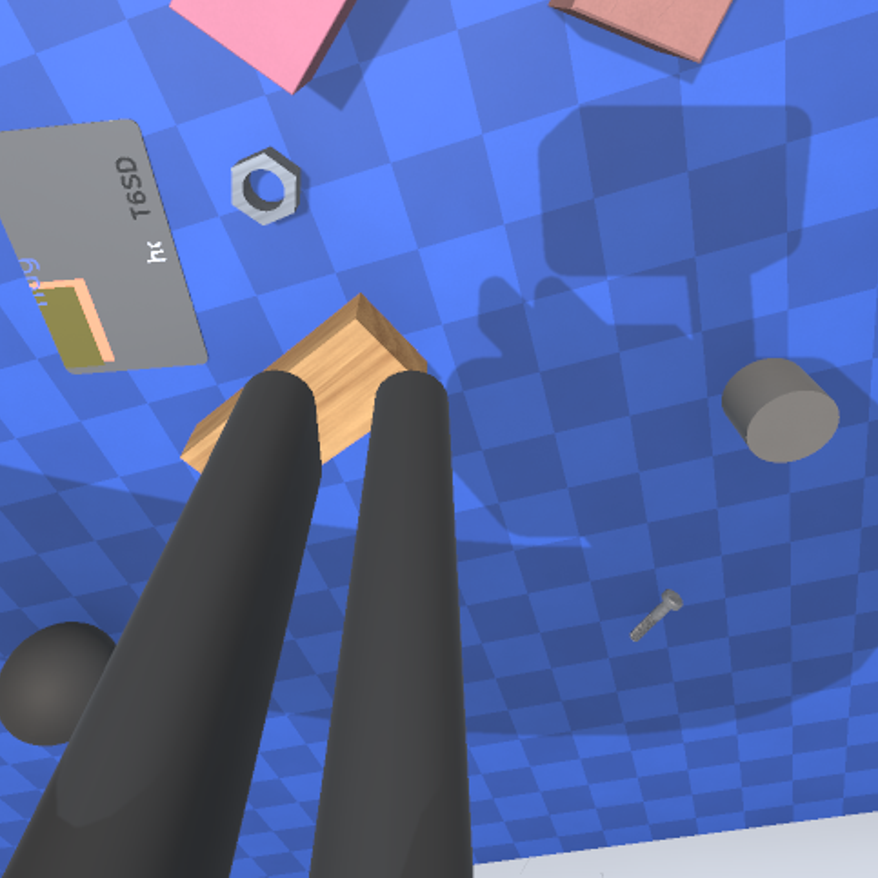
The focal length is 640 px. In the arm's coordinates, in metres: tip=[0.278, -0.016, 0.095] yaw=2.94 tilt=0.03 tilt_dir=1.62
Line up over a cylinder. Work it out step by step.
Cylinder: at (778, 409)
Where the gripper would land: (392, 166)
Gap right in the image ~ 0.132 m
Gap up in the image ~ -0.076 m
Image right, in the arm's axes = (cos(yaw), sin(yaw)) = (cos(2.94), sin(2.94)) = (-0.980, 0.200)
Image up, in the arm's axes = (-sin(yaw), cos(yaw)) = (-0.200, -0.980)
Move = gap right * image right + gap up * image up = 0.132 * (-0.980, 0.200) + (-0.076) * (-0.200, -0.980) = (-0.114, 0.101) m
Target = tip + move = (0.278, -0.016) + (-0.114, 0.101) = (0.164, 0.085) m
Length of the move = sqrt((-0.114)**2 + 0.101**2) = 0.152 m
Lined up before the move (within 0.02 m)? 0.152 >= 0.02, so no
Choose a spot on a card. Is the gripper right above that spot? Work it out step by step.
Card: at (93, 244)
Where the gripper would land: (392, 166)
Gap right in the image ~ -0.100 m
Gap up in the image ~ -0.026 m
Image right, in the arm's axes = (cos(yaw), sin(yaw)) = (cos(2.94), sin(2.94)) = (-0.980, 0.200)
Image up, in the arm's axes = (-sin(yaw), cos(yaw)) = (-0.200, -0.980)
Move = gap right * image right + gap up * image up = -0.100 * (-0.980, 0.200) + (-0.026) * (-0.200, -0.980) = (0.103, 0.005) m
Target = tip + move = (0.278, -0.016) + (0.103, 0.005) = (0.381, -0.011) m
Length of the move = sqrt(0.103**2 + 0.005**2) = 0.103 m
Lined up (within 0.02 m)? 0.103 >= 0.02, so no
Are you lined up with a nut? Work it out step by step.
Nut: at (253, 199)
Where the gripper would land: (392, 166)
Gap right in the image ~ -0.044 m
Gap up in the image ~ -0.009 m
Image right, in the arm's axes = (cos(yaw), sin(yaw)) = (cos(2.94), sin(2.94)) = (-0.980, 0.200)
Image up, in the arm's axes = (-sin(yaw), cos(yaw)) = (-0.200, -0.980)
Move = gap right * image right + gap up * image up = -0.044 * (-0.980, 0.200) + (-0.009) * (-0.200, -0.980) = (0.045, 0.000) m
Target = tip + move = (0.278, -0.016) + (0.045, 0.000) = (0.323, -0.016) m
Length of the move = sqrt(0.045**2 + 0.000**2) = 0.045 m
Lined up (within 0.02 m)? 0.045 >= 0.02, so no
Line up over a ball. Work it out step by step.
Ball: at (51, 682)
Where the gripper would land: (392, 166)
Gap right in the image ~ -0.149 m
Gap up in the image ~ -0.206 m
Image right, in the arm's axes = (cos(yaw), sin(yaw)) = (cos(2.94), sin(2.94)) = (-0.980, 0.200)
Image up, in the arm's axes = (-sin(yaw), cos(yaw)) = (-0.200, -0.980)
Move = gap right * image right + gap up * image up = -0.149 * (-0.980, 0.200) + (-0.206) * (-0.200, -0.980) = (0.187, 0.172) m
Target = tip + move = (0.278, -0.016) + (0.187, 0.172) = (0.465, 0.156) m
Length of the move = sqrt(0.187**2 + 0.172**2) = 0.254 m
Lined up before the move (within 0.02 m)? 0.254 >= 0.02, so no
